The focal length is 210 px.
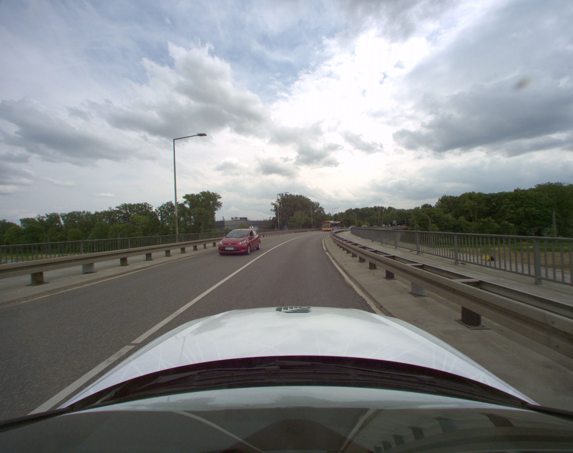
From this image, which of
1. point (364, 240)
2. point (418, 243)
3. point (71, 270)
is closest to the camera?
point (71, 270)

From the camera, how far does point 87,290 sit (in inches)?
205

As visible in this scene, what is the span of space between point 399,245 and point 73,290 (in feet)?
41.1

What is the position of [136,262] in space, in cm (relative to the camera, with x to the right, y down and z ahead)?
(-644, 153, 899)

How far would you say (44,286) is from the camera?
5314 millimetres

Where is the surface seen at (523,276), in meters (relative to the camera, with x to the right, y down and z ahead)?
(5.46, 1.18, 5.03)

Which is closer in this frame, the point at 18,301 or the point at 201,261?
the point at 18,301

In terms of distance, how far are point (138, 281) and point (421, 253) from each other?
33.8 feet

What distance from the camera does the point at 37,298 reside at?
452 centimetres

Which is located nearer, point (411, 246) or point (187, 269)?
point (187, 269)

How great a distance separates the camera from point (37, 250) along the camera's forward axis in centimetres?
770

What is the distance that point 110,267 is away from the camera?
25.2 ft

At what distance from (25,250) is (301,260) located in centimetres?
995

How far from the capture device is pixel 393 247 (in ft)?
38.3

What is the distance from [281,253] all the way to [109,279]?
7614mm

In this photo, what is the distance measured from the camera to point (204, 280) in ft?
20.0

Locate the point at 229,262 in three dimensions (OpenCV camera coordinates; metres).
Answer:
(-2.53, 1.55, 8.94)

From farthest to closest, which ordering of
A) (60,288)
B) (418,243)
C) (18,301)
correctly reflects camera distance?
(418,243) > (60,288) > (18,301)

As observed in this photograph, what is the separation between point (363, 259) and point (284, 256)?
12.9ft

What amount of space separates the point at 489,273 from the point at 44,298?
408 inches

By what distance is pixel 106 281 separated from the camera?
19.7 ft

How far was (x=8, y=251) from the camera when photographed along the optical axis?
7.02 m
